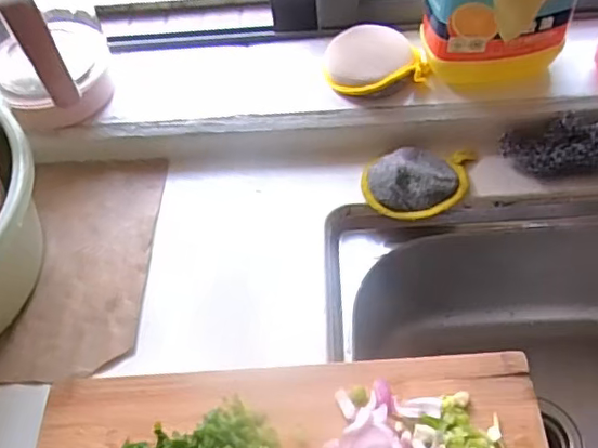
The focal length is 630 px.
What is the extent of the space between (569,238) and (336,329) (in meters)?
0.354

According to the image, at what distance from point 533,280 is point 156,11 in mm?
607

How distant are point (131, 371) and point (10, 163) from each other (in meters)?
0.205

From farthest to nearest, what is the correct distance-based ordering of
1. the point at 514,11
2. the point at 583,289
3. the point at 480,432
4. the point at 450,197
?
the point at 583,289, the point at 450,197, the point at 514,11, the point at 480,432

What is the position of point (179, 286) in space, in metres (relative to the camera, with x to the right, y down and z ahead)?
(-0.114, 0.060, 0.609)

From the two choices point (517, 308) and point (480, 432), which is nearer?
point (480, 432)

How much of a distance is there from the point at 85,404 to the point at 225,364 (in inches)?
4.68

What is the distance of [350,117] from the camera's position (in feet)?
2.181

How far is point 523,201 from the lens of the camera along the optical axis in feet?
2.116

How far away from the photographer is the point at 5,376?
56.5 centimetres

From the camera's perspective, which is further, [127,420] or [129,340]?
[129,340]

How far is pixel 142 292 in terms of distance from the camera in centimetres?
60.5

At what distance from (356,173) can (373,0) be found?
202 millimetres

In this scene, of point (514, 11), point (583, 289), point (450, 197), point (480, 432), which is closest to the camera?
point (480, 432)

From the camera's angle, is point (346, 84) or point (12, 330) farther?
point (346, 84)

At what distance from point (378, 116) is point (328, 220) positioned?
0.404 ft

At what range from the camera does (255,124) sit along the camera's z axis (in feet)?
2.203

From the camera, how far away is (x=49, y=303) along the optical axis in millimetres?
603

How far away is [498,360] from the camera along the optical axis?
513 mm

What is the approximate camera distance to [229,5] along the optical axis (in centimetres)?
85.6

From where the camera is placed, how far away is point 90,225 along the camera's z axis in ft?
2.169

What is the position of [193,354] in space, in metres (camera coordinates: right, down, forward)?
(-0.094, 0.117, 0.570)

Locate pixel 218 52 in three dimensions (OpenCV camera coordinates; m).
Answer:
(-0.092, -0.197, 0.728)
